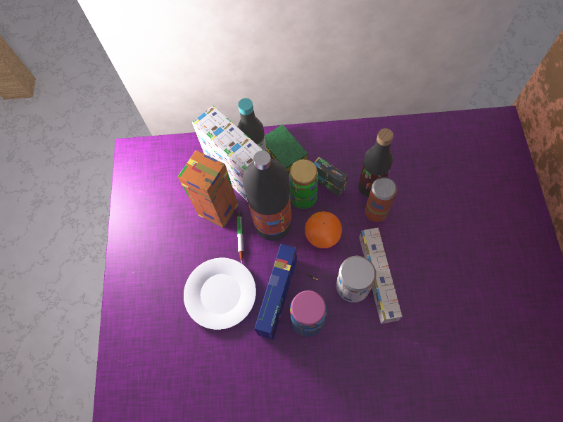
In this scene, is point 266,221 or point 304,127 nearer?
point 266,221

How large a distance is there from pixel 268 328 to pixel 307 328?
0.260ft

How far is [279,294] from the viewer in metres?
0.965

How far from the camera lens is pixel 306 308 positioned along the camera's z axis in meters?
0.899

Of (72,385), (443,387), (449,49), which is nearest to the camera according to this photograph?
(443,387)

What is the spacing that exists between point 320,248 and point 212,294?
265 mm

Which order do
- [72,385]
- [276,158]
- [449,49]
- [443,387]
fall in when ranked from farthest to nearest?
[72,385], [449,49], [276,158], [443,387]

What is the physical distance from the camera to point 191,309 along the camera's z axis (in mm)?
1035

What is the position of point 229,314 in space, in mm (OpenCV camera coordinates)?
(-112, 225, 1032)

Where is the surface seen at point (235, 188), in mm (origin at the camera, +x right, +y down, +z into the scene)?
(-111, -53, 1147)

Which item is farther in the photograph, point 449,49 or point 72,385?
point 72,385

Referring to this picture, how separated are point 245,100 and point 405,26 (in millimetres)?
531

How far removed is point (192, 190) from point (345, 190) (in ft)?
1.235

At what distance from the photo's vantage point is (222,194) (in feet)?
3.325

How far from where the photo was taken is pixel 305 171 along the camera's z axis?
101.5 cm

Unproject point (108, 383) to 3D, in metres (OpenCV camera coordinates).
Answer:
(-0.363, 0.361, 0.995)

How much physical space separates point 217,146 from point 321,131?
1.079 ft

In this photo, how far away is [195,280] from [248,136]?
34.1 cm

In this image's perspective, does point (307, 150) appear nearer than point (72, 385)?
Yes

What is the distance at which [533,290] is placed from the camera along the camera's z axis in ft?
3.380

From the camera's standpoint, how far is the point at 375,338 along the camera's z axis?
1.006 metres

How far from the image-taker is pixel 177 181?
1.174 meters

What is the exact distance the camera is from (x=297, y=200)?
109.0 centimetres
